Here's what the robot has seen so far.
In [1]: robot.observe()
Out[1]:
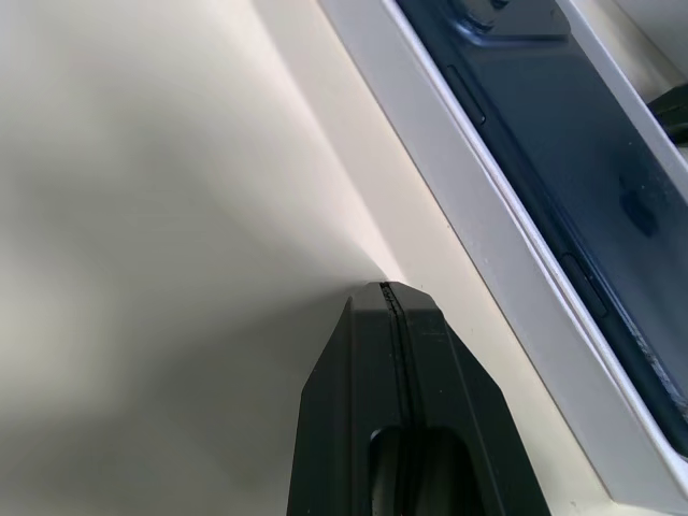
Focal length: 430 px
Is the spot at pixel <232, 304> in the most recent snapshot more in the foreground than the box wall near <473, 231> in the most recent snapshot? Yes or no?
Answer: Yes
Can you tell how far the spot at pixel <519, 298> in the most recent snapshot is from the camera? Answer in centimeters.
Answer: Approximately 10.5 cm
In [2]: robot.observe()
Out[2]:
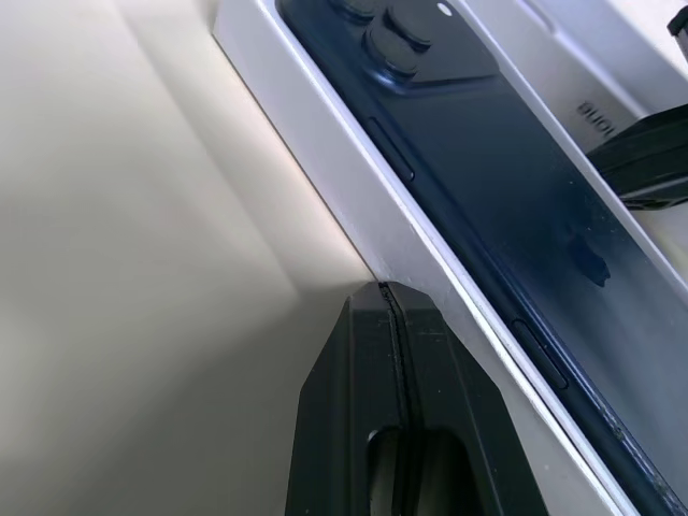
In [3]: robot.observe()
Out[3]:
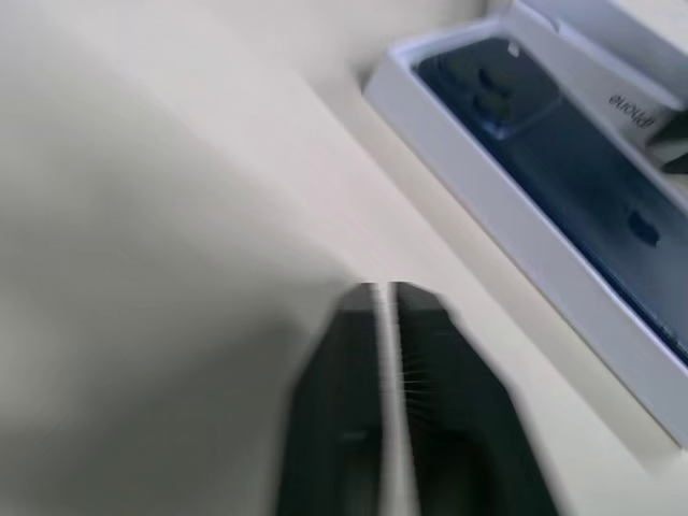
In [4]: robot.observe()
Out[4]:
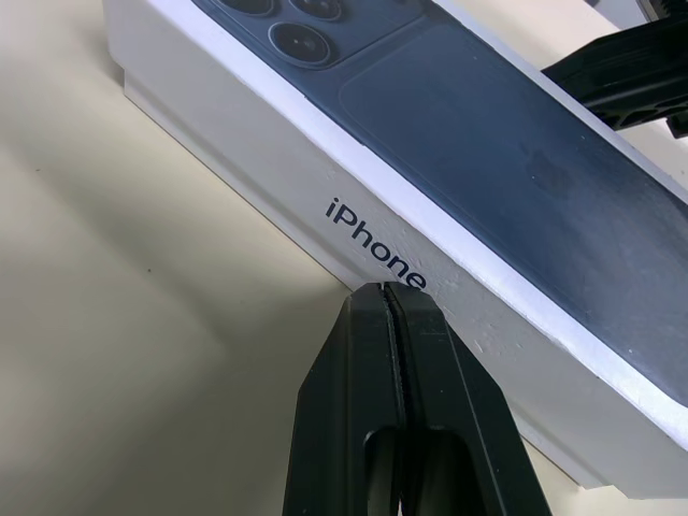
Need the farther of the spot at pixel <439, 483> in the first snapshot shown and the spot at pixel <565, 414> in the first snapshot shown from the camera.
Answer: The spot at pixel <565, 414> in the first snapshot shown
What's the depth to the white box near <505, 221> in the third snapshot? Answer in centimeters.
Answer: Approximately 13.2 cm
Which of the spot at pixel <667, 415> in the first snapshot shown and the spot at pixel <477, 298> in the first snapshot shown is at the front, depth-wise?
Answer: The spot at pixel <667, 415> in the first snapshot shown
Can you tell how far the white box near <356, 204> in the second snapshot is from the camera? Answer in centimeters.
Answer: Approximately 9.8 cm
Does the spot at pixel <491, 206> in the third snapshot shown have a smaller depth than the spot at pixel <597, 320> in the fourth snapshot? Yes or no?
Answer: No
